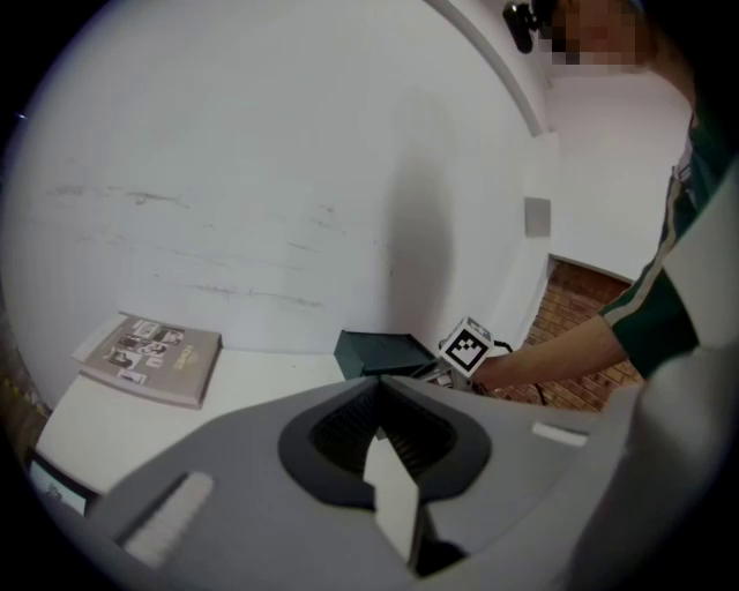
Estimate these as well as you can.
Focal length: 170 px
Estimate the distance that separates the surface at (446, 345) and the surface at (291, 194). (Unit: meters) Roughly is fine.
Approx. 0.39 meters
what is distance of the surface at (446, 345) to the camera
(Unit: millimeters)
Approx. 261 millimeters
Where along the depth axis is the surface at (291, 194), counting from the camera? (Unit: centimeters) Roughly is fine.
Approx. 29 centimeters
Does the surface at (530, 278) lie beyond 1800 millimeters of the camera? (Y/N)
N
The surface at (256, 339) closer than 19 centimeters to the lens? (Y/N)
N
